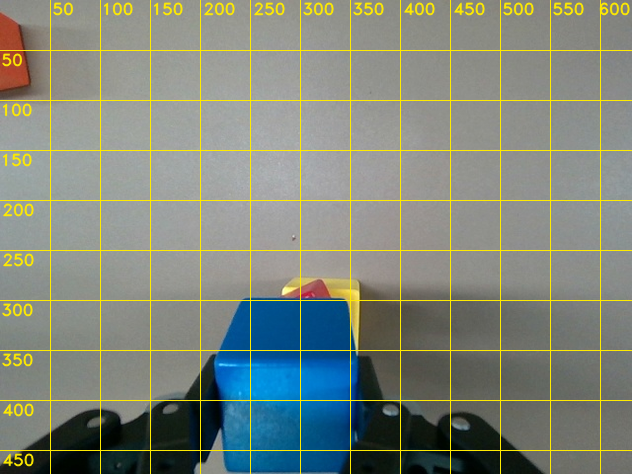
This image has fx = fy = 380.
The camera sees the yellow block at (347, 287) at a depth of 0.257 meters.
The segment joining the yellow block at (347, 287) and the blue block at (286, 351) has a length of 0.119 meters.
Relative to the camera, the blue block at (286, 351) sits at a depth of 0.143 meters.
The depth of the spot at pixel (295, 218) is 0.287 meters.
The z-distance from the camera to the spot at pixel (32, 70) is 0.302 meters.
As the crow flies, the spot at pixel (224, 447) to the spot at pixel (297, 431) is 0.028 meters.
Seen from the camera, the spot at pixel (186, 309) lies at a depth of 0.297 meters.
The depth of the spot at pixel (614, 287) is 0.270 meters.
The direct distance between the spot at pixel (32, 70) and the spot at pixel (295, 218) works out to 0.243 meters.
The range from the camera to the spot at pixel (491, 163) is 0.274 meters.
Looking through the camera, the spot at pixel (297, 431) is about 0.141 meters away.
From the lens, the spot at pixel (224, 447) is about 0.142 meters away.
